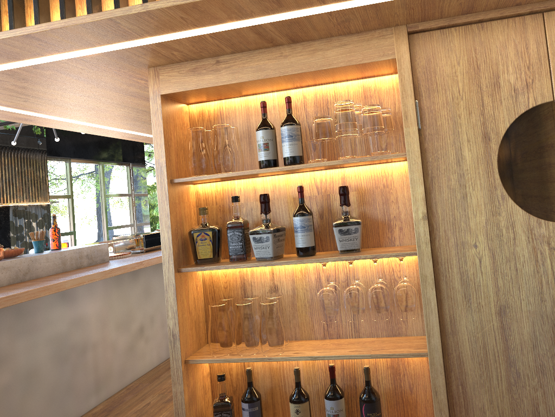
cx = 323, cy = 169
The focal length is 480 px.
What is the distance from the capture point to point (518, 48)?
5.86ft

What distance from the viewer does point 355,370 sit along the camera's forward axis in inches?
82.0

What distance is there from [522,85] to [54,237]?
3.47 metres

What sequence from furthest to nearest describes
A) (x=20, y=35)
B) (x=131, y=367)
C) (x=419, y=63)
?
(x=131, y=367), (x=419, y=63), (x=20, y=35)

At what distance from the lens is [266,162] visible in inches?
79.7

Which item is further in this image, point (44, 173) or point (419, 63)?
point (44, 173)

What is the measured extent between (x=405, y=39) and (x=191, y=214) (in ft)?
3.99

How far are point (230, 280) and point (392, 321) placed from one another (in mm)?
756

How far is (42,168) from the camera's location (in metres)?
8.13

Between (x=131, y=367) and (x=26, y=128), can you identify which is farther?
(x=26, y=128)

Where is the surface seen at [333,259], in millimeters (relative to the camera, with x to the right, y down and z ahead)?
(41, 355, 1904)

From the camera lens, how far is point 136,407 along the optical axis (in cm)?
354

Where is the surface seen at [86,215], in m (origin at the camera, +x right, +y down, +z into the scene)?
(-4.77, 0.92, 9.71)

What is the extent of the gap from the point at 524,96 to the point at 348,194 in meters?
0.78

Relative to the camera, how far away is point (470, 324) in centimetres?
179

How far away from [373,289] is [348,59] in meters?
0.91

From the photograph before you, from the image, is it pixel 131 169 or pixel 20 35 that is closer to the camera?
pixel 20 35

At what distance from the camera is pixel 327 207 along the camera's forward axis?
7.00 feet

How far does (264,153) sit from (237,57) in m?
0.41

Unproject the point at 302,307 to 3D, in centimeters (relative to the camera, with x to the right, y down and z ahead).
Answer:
(-9, 61, 214)

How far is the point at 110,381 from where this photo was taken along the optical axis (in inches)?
150

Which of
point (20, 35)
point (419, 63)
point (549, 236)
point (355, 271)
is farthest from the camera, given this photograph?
point (355, 271)

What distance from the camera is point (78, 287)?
3590 mm
